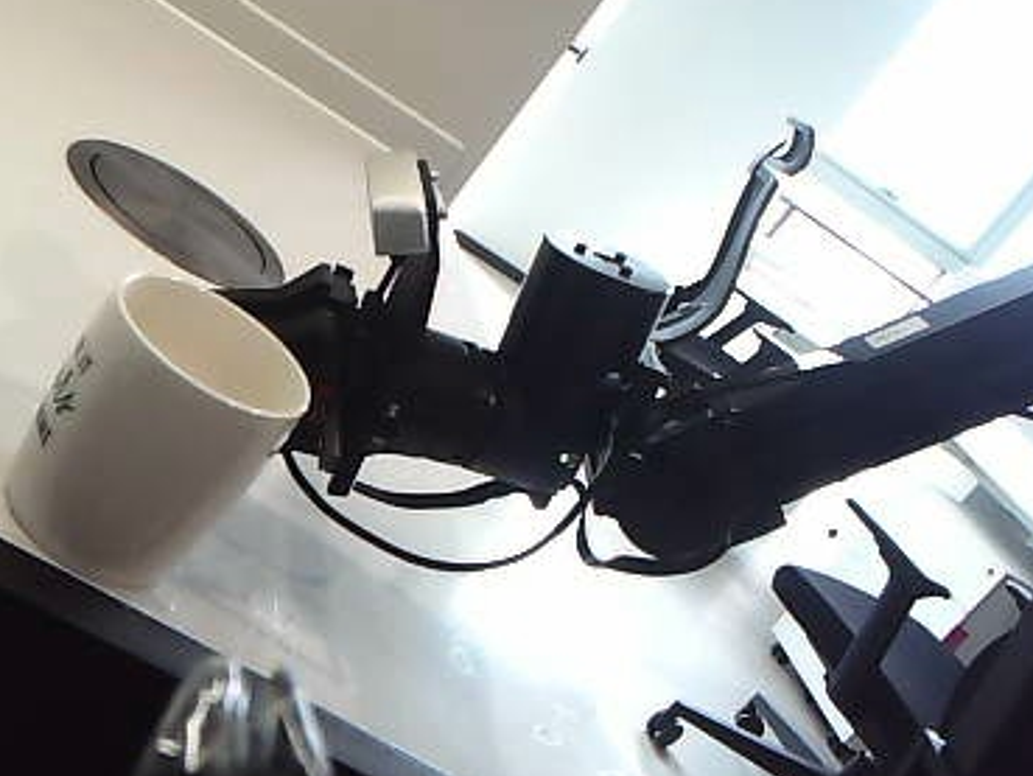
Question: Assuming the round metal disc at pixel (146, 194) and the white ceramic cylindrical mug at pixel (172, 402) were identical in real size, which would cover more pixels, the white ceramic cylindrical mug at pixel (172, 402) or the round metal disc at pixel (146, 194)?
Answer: the white ceramic cylindrical mug

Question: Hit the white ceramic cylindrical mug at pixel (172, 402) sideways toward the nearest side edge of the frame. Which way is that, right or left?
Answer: left

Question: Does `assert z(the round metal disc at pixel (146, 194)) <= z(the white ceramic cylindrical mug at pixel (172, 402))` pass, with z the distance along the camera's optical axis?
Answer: no

